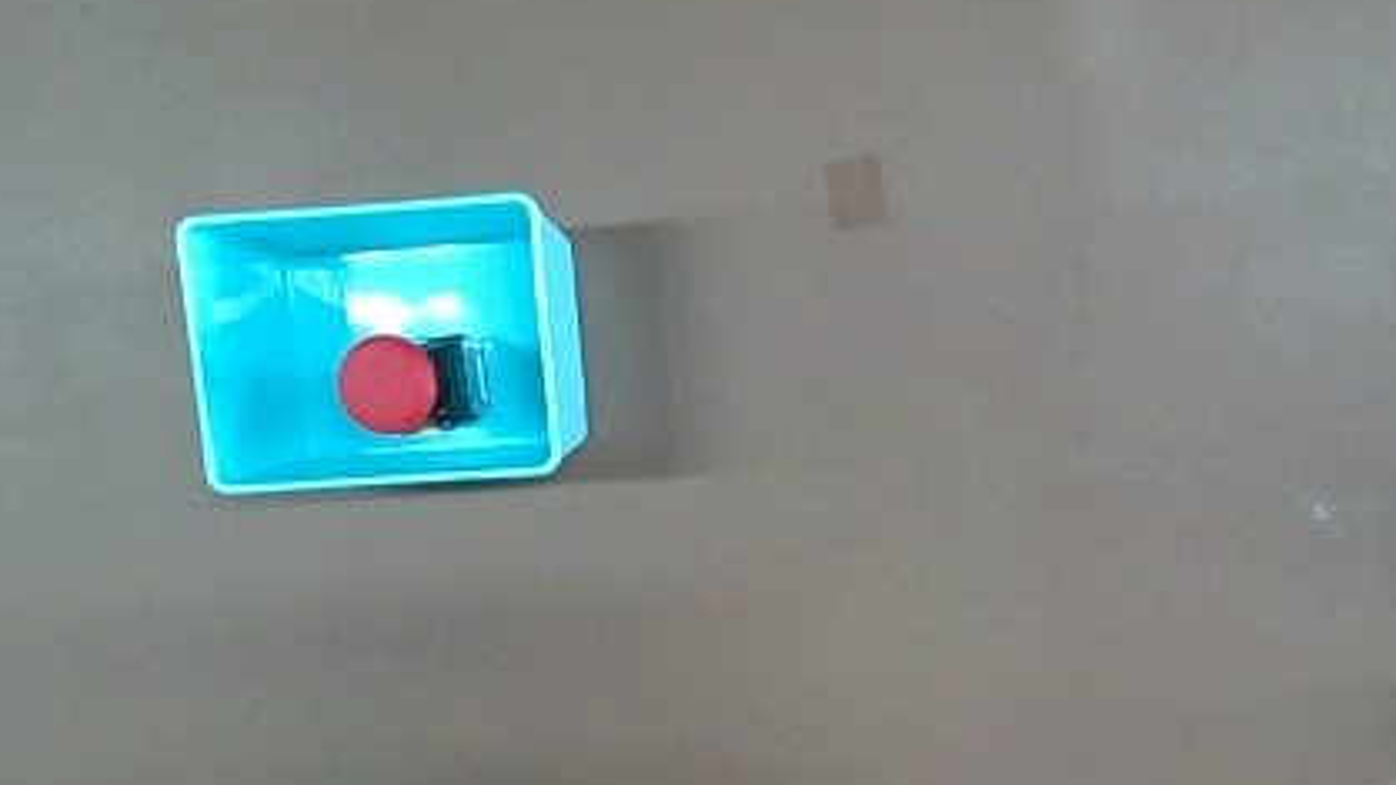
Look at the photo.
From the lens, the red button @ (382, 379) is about 50 centimetres away.
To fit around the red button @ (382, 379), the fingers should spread 4 centimetres.
